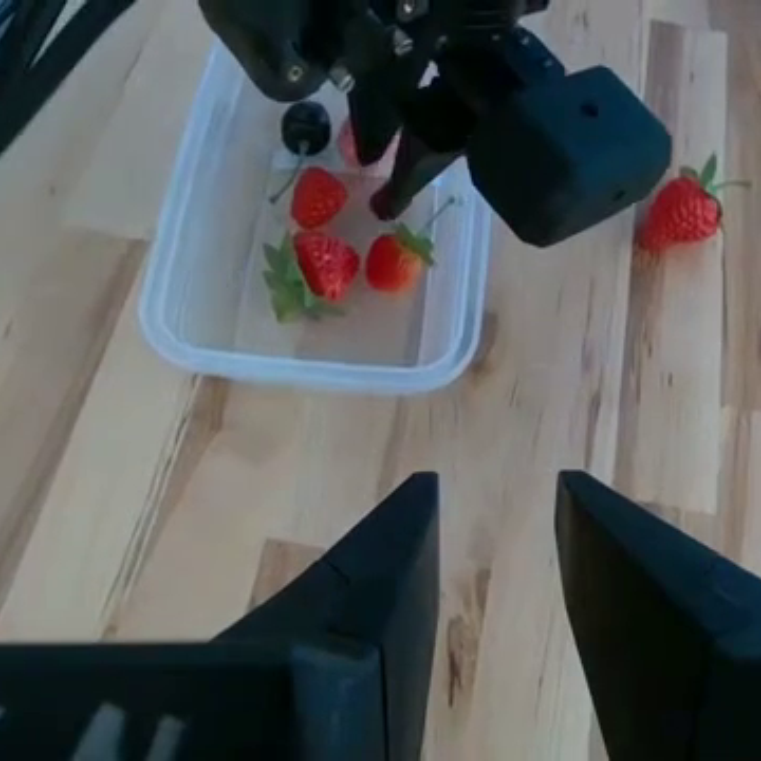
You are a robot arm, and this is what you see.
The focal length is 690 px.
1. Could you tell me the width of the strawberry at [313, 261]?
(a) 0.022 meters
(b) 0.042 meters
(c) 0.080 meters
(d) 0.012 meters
b
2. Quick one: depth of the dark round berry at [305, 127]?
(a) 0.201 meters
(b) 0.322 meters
b
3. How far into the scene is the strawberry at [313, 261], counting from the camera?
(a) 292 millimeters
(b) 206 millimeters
a
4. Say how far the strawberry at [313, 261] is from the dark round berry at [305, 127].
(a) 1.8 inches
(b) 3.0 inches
b
